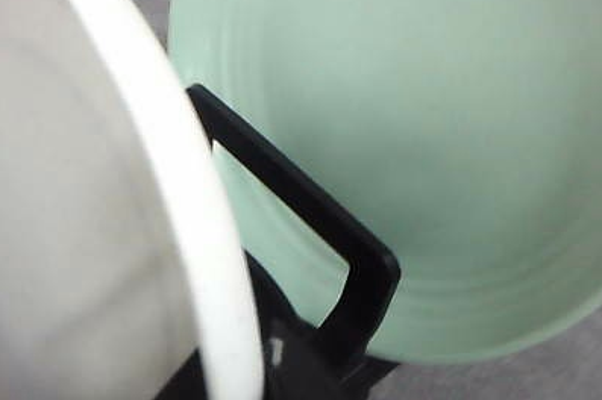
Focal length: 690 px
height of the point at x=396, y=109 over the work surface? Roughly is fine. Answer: Measured up from the work surface, the point at x=396, y=109 is at 0.08 m.
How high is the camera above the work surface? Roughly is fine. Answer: The lens's height over the work surface is 0.25 m.
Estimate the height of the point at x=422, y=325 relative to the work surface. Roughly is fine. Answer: The point at x=422, y=325 is 0.04 m above the work surface.
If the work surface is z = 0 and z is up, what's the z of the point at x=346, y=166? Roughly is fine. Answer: Measured up from the work surface, the point at x=346, y=166 is at 0.06 m.
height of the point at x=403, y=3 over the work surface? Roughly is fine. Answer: Measured up from the work surface, the point at x=403, y=3 is at 0.11 m.
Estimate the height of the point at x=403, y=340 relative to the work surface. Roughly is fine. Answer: Measured up from the work surface, the point at x=403, y=340 is at 0.04 m.
